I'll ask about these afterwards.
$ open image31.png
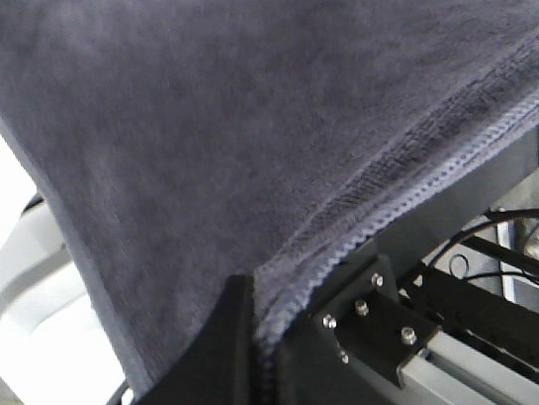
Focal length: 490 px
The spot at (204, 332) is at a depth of 3.5 inches.
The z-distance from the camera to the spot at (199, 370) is 3.1 inches.
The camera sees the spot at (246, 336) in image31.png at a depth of 3.5 inches.
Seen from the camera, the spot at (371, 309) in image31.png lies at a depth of 14.3 inches.
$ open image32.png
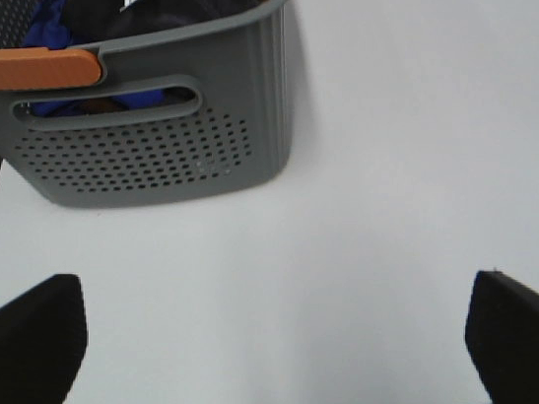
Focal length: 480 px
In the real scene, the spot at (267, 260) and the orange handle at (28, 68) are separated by 8.7 inches, point to point.
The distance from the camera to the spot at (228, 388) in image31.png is 2.9 inches.
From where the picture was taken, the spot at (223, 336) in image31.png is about 3.5 inches away.
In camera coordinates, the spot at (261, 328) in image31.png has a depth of 3.6 inches.
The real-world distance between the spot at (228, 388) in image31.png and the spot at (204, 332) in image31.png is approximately 0.7 inches.
